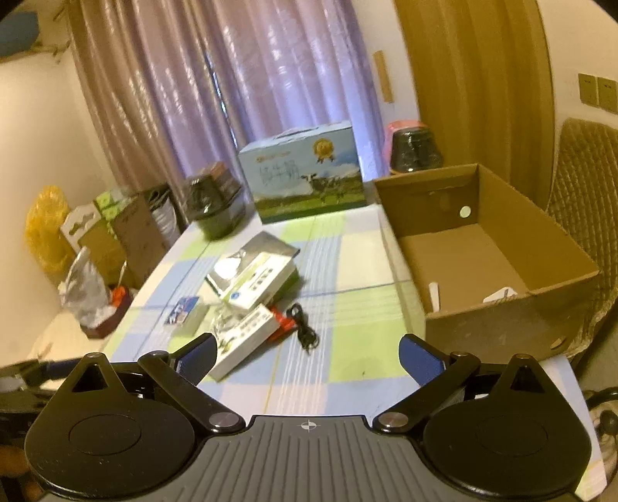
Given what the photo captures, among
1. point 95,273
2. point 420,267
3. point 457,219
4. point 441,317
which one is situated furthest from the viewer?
point 95,273

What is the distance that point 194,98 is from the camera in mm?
1367

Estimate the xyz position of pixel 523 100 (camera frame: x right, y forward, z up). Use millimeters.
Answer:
(655, 581, 505)

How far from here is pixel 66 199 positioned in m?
1.235

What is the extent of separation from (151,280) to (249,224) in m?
0.304

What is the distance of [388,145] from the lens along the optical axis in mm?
608

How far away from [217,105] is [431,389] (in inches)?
66.55

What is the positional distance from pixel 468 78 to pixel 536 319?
0.718m

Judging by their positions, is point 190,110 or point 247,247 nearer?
point 247,247

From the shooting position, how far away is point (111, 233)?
3.649ft

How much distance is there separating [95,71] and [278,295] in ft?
6.956

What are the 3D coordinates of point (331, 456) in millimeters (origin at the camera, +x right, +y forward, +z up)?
(5, 48, -36)

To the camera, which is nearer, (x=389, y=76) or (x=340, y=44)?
(x=389, y=76)

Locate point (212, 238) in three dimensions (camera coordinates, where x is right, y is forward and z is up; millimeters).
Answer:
(-255, 755, 79)

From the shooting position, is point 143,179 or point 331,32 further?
point 143,179

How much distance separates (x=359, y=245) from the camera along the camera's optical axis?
1.850 ft

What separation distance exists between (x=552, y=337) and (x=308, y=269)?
420 mm

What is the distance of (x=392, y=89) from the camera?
90.3 cm

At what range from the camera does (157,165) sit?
1.633m

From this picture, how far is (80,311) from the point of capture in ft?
3.273

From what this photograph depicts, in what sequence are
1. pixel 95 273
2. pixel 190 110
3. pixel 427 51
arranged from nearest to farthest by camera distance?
pixel 427 51, pixel 95 273, pixel 190 110

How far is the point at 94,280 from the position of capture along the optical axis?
1064mm

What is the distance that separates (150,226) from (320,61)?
1.272 meters
